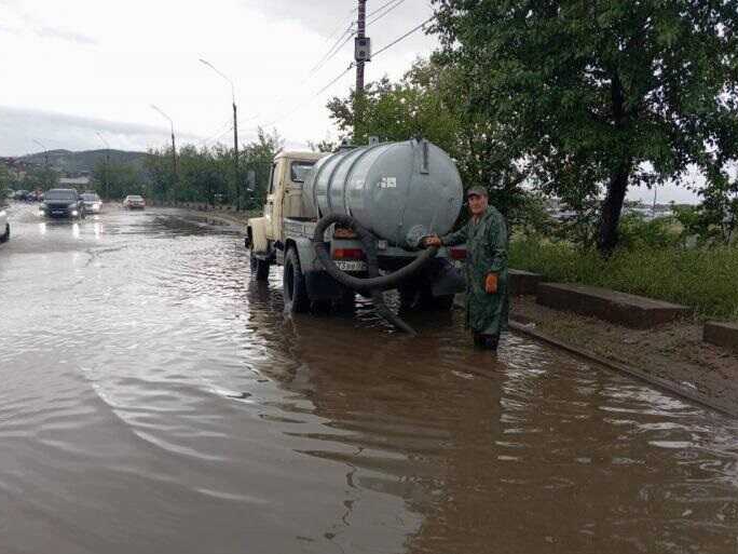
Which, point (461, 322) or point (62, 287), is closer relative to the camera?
point (461, 322)

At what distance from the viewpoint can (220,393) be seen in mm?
5646

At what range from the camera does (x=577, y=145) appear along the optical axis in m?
9.55

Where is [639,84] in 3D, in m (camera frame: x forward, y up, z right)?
(9.17, 2.65, 3.72)

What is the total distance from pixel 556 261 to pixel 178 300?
6.61 metres

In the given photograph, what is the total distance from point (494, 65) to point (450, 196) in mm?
2892

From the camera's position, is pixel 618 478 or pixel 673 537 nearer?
pixel 673 537

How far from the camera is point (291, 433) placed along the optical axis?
4.77 meters

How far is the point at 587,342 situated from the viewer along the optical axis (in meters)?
7.91

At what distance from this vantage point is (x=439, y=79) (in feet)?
58.0

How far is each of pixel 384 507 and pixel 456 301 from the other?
7.81 metres

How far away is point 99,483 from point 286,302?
20.7ft

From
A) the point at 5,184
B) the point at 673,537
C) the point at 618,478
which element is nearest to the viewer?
the point at 673,537

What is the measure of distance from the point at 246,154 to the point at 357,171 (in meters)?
43.2

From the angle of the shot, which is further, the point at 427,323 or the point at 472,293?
the point at 427,323

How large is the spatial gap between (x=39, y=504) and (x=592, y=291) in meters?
7.73

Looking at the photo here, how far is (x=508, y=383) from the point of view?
6273 millimetres

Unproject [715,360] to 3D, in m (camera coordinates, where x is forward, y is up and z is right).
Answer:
(6.84, -0.85, 3.55)

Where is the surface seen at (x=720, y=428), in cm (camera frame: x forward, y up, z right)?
(517, -117, 272)

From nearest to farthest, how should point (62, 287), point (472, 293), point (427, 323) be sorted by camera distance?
point (472, 293), point (427, 323), point (62, 287)

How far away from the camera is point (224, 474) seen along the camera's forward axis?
403 centimetres

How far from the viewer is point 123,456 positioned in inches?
168

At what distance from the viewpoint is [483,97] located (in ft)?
33.8
